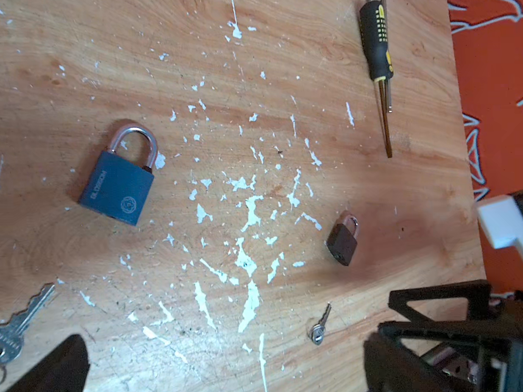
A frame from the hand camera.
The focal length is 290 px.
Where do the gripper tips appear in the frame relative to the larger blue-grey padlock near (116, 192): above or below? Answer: In the frame, the gripper tips are below the larger blue-grey padlock near (116, 192).
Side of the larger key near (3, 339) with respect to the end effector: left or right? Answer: Going by the photo, left.
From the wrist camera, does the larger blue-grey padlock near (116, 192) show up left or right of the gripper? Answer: Left, that's it.
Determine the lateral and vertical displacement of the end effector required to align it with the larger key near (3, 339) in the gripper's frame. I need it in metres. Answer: The gripper should go 0.118 m to the left and 0.050 m down.
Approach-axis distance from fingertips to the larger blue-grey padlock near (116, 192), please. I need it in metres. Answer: Looks like 0.099 m.
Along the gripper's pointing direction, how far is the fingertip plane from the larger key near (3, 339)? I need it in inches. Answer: 1.7 in.
